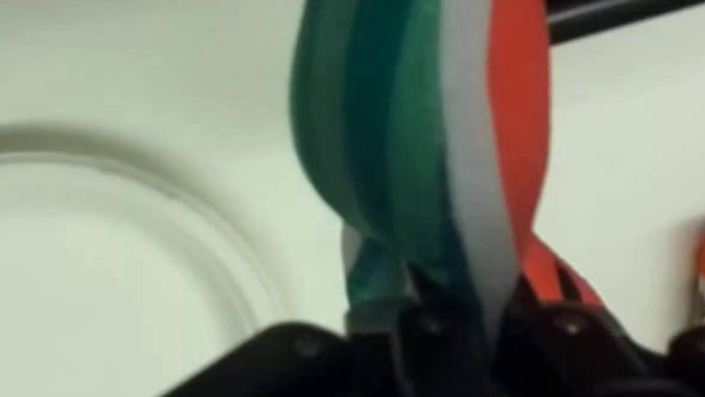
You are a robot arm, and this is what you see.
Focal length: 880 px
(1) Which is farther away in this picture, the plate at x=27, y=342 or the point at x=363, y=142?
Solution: The plate at x=27, y=342, it's more distant.
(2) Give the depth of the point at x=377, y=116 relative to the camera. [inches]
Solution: Its depth is about 5.3 inches.
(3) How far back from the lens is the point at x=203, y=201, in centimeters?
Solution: I'd estimate 31.8 centimeters.
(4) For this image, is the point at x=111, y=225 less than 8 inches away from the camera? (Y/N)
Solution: N
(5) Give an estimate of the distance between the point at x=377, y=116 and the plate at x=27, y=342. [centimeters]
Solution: Approximately 22.7 centimeters.
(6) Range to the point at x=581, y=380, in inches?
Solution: 4.4 inches.
